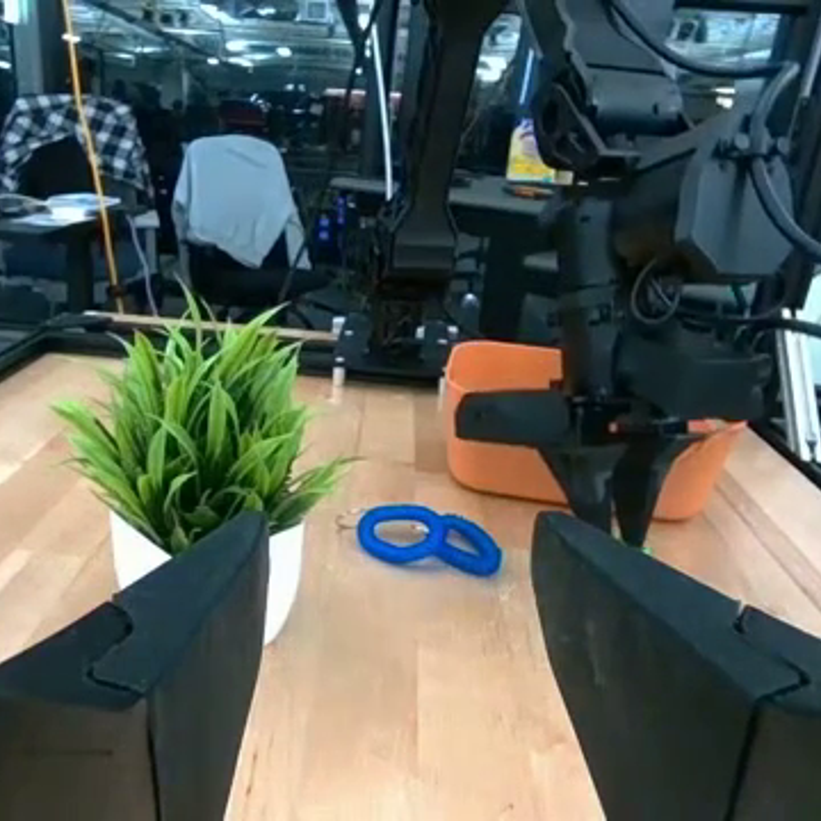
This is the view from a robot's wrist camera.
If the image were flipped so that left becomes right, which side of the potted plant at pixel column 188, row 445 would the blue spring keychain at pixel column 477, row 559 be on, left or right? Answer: Left.
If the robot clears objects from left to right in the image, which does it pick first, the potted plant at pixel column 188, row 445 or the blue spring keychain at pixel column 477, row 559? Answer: The potted plant.
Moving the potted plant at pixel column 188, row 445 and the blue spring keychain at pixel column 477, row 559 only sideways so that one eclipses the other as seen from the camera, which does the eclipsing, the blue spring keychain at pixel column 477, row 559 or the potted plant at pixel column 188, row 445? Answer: The potted plant.
